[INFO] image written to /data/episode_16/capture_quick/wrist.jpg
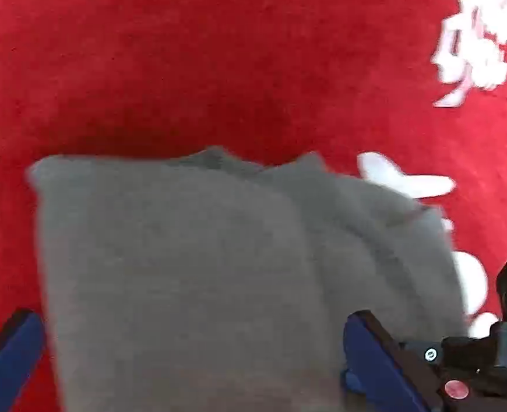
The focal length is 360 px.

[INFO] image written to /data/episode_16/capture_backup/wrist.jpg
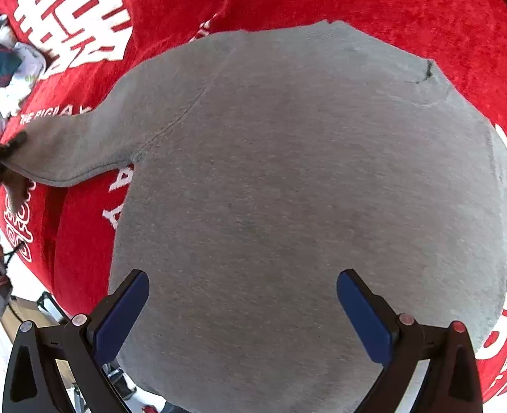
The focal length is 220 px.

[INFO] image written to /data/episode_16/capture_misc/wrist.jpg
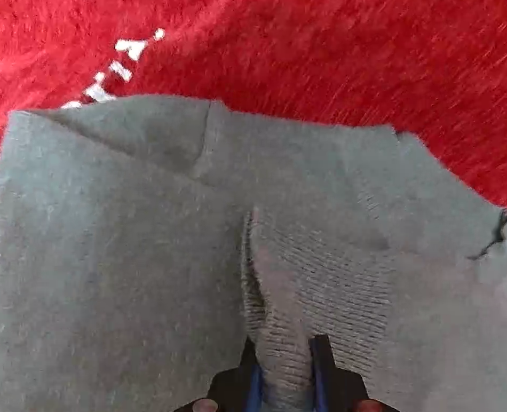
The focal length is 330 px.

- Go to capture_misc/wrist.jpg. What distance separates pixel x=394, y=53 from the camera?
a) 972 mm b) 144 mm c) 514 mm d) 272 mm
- b
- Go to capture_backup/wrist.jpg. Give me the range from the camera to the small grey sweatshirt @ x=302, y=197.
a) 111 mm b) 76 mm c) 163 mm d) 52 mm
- c
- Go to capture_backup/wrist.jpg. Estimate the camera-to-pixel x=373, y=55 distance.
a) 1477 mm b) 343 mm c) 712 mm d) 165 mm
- d
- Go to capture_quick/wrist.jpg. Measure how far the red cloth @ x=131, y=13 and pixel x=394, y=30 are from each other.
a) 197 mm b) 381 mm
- a
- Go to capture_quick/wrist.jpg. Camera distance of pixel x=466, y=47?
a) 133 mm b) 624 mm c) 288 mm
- c
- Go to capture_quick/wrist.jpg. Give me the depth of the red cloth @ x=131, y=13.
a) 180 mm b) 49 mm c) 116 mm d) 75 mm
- a
